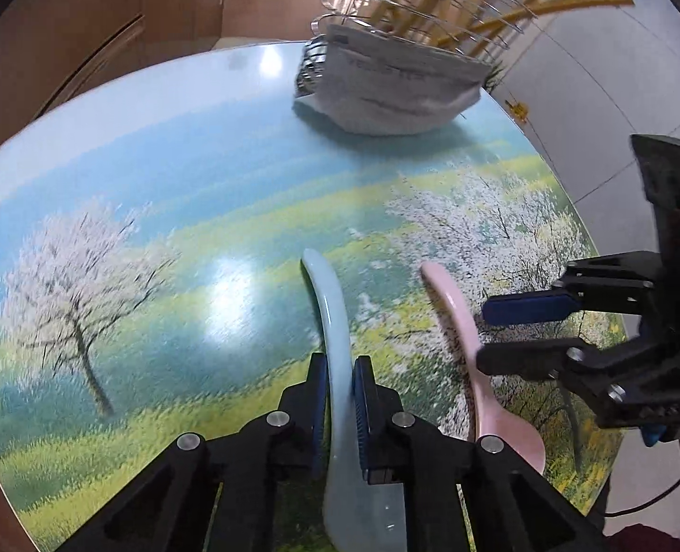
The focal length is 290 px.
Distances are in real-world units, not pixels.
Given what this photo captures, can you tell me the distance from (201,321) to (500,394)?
17.3 centimetres

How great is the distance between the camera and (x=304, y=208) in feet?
0.506

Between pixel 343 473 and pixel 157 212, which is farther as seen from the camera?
pixel 157 212

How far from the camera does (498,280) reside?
0.180 m

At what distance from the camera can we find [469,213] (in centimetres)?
19.4

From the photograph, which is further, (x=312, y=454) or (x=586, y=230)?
(x=586, y=230)

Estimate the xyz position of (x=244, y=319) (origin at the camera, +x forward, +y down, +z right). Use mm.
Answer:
(125, 19, -43)

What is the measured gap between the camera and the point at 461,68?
0.141m

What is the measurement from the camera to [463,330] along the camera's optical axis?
0.142 meters

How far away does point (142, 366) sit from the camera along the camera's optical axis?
103 millimetres

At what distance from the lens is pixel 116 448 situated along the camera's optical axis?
8.4 centimetres

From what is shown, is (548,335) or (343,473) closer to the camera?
(343,473)

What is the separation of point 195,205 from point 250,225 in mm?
33

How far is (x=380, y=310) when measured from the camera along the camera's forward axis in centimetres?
14.6

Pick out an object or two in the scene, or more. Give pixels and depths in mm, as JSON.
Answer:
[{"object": "pale blue spoon", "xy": [334, 323], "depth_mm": 124}, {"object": "printed tabletop", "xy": [144, 229], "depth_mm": 124}]

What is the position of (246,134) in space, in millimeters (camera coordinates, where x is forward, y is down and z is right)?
(162, -90, -59)

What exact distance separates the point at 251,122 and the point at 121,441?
19.6 cm
